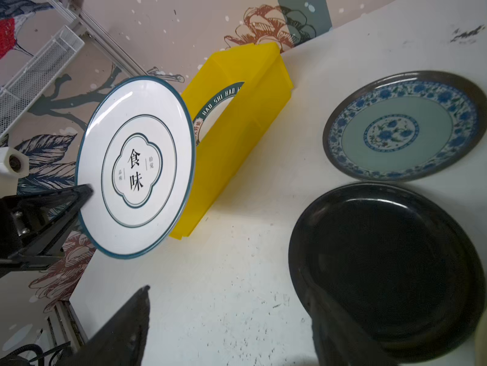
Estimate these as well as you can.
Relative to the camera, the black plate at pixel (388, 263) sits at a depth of 19.5cm.
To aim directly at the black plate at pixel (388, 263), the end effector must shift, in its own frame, down.
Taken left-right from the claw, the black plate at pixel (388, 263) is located 15.0cm to the right.
